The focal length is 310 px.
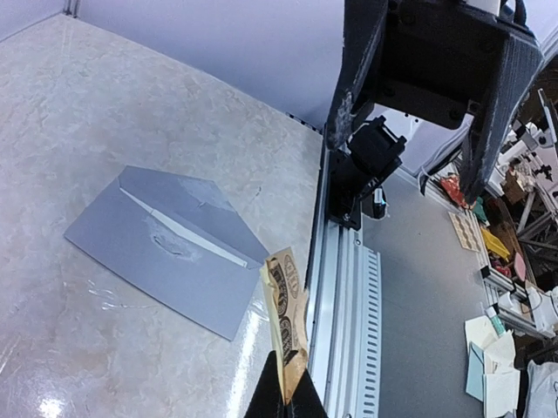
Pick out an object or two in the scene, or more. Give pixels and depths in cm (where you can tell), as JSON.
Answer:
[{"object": "envelope", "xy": [166, 261], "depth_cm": 32.4}, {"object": "sticker sheet", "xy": [289, 309]}]

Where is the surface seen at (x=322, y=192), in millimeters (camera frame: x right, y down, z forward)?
(74, -31, 539)

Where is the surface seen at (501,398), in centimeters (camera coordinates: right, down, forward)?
(44.6, 38.1, 42.3)

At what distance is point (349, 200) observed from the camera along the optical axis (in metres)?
0.53

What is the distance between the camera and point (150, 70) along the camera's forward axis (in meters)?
0.51

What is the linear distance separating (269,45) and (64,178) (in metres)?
0.49

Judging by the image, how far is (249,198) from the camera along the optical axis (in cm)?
44.6

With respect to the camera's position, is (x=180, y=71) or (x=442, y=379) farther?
(x=180, y=71)

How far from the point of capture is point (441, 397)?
15.06 inches

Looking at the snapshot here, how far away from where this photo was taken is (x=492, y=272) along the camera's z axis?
65.5 centimetres

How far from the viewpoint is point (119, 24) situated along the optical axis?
597 millimetres

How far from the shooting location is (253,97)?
0.65 metres

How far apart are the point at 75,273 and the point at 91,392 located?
122mm

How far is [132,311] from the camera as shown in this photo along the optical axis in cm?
27.8

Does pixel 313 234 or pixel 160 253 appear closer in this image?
pixel 160 253

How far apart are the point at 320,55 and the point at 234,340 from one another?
570mm

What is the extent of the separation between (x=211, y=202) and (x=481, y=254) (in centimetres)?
75.6

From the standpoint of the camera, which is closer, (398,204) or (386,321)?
(386,321)
